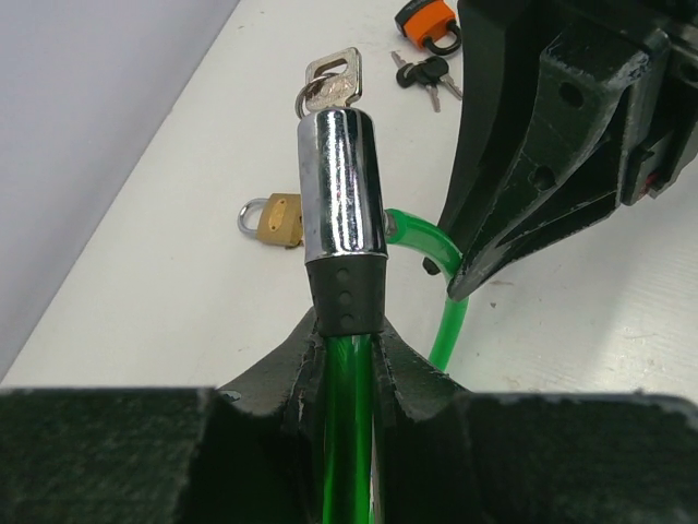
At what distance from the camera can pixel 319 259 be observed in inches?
4.12

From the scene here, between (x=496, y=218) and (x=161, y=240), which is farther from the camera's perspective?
(x=161, y=240)

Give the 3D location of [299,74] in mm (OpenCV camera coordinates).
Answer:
(-55, -211, 469)

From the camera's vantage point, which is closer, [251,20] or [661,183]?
[661,183]

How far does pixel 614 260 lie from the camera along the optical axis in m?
0.271

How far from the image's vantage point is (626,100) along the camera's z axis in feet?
0.361

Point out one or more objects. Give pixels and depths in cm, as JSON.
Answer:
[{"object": "chrome lock cylinder", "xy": [343, 185], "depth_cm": 10.6}]

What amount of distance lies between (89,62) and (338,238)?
539 mm

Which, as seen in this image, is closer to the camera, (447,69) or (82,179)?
(447,69)

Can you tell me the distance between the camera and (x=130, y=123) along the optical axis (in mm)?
546

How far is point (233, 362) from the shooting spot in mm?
362

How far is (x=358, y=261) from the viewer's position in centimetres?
10.4

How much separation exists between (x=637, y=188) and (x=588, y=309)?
13.1cm

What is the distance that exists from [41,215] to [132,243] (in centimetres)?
12.3

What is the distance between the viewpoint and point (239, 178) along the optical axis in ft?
1.463

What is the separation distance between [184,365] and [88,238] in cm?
26.6

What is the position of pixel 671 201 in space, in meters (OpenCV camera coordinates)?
(0.205, -0.041, 0.270)

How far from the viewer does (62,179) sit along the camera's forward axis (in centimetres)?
50.3
